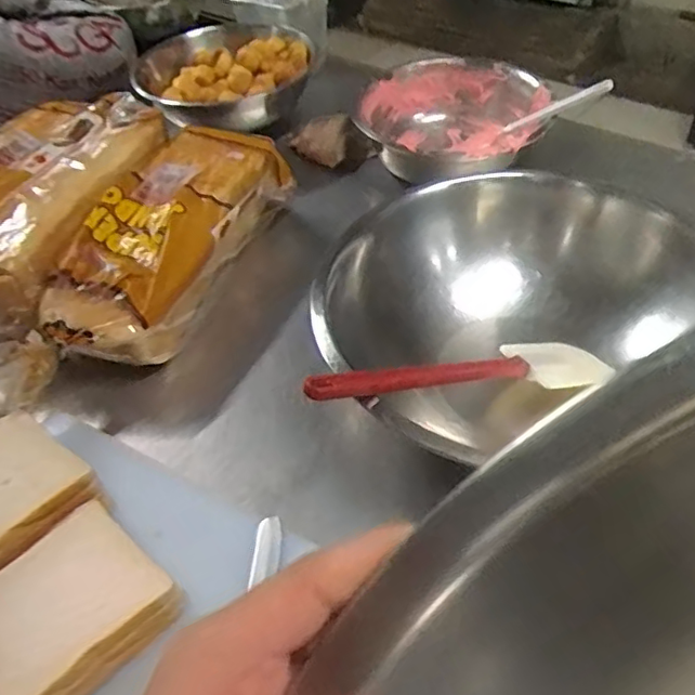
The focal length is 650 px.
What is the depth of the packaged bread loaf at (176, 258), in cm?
79.2
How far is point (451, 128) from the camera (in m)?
0.933
